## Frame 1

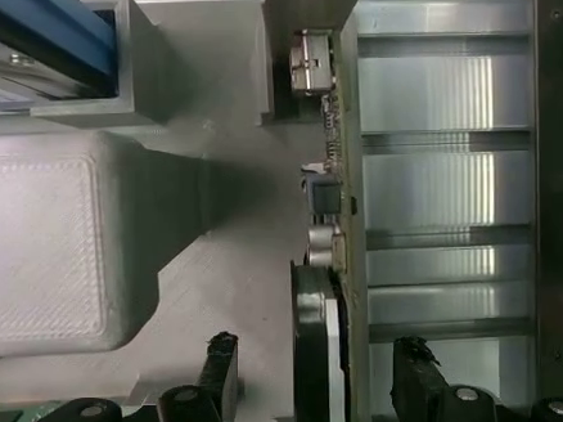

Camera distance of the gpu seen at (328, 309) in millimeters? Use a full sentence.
The gpu seen at (328, 309) lies at roughly 132 mm from the camera.
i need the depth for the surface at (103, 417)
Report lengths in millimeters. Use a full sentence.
Seen from the camera, the surface at (103, 417) lies at a depth of 95 mm.
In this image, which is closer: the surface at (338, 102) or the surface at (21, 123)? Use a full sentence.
For the surface at (338, 102) versus the surface at (21, 123), closer to the camera is the surface at (338, 102).
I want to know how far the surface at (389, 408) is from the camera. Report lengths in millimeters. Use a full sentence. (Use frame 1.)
Looking through the camera, the surface at (389, 408) is about 217 mm away.
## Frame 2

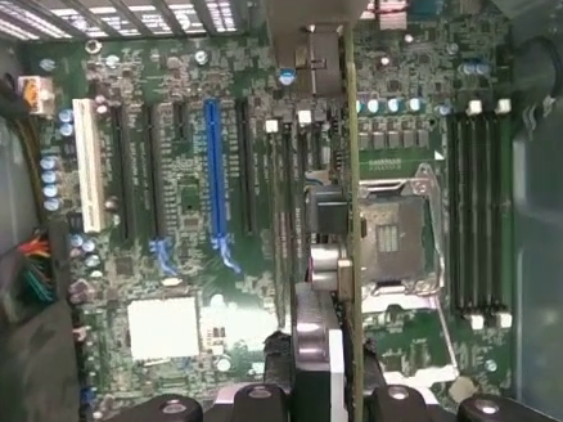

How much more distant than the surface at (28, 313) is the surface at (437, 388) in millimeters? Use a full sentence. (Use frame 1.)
Seen from the camera, the surface at (437, 388) lies further off than the surface at (28, 313) by about 48 mm.
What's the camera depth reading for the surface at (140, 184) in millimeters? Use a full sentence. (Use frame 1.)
The surface at (140, 184) lies at roughly 71 mm from the camera.
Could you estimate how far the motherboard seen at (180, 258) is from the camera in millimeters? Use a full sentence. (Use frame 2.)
Looking through the camera, the motherboard seen at (180, 258) is about 348 mm away.
